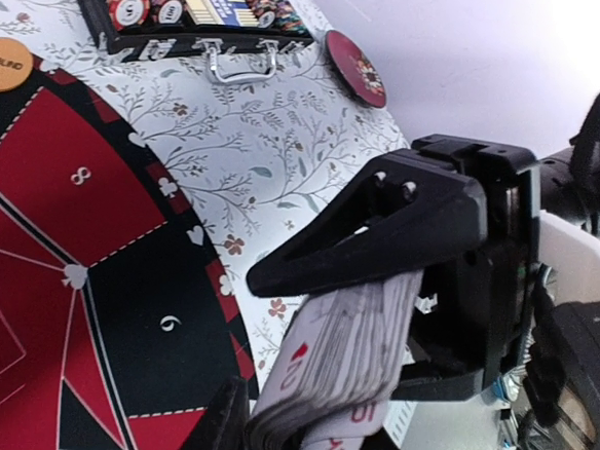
How far from the orange BIG BLIND disc at 0,64 is the open black chip case at 187,2?

Close to 0.190 metres.

Tell me which of the red chip at 357,67 and the open black chip case at 187,2 is more distant from the lens.

The farther one is the red chip.

distance the spot at pixel 236,92 and the red chip at 357,67

Just about 0.322 metres.

I need to know: is the spot at pixel 511,178 over 0.078 metres from the camera?

Yes

Which of these is closer to the viewer: the orange BIG BLIND disc at 0,64 or the spot at pixel 236,92?

The orange BIG BLIND disc at 0,64 is closer to the camera.

